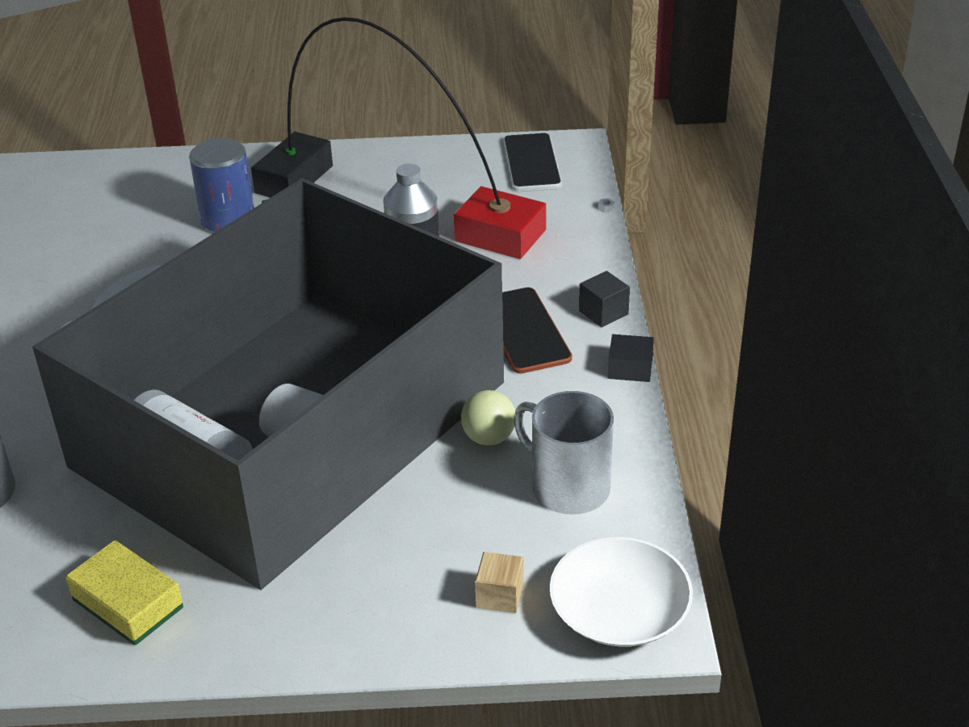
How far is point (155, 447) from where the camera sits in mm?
1397

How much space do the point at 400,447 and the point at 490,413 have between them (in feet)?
0.342

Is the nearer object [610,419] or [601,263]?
[610,419]

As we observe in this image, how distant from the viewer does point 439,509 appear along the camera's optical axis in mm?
1497

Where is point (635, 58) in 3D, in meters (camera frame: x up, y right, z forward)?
(0.686, 0.341, 3.192)

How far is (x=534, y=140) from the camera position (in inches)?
81.31

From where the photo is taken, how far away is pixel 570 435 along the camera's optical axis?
1525mm

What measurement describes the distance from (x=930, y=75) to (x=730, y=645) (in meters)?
1.438

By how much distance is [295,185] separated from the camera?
1.682 meters

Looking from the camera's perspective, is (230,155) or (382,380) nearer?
(382,380)

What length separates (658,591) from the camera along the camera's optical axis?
54.80 inches

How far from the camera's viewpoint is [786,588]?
6.994ft

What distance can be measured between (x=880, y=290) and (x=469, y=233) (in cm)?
54.5

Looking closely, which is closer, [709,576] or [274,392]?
[274,392]

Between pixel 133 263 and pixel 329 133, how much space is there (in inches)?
83.00

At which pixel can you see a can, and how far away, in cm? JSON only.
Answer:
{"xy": [220, 182], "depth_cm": 185.4}

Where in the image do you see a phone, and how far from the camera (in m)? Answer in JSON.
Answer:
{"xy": [531, 162], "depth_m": 2.018}

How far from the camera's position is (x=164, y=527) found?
1482 millimetres

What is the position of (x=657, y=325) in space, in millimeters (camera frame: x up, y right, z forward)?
(85, 391, 3205)
